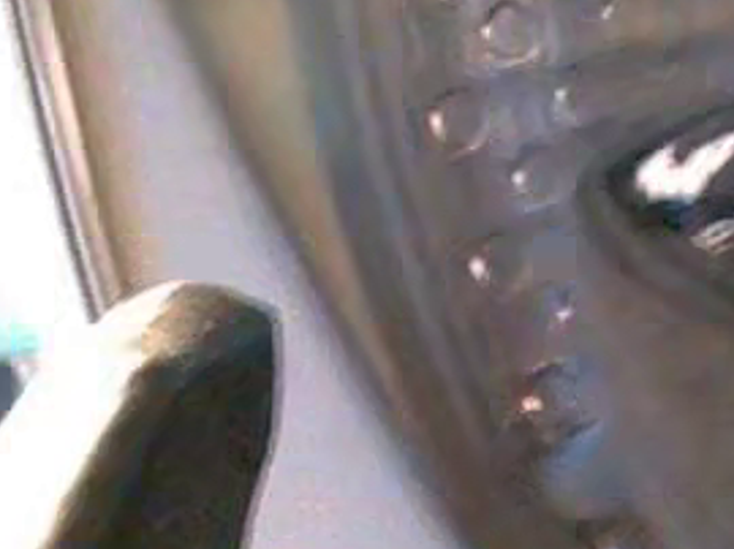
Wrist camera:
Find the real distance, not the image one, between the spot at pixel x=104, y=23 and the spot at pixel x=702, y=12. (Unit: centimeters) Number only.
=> 28.4
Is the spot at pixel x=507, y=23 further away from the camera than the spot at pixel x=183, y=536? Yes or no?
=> yes
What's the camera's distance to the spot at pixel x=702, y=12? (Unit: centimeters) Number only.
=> 45.7
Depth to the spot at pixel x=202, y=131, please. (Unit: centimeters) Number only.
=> 27.9
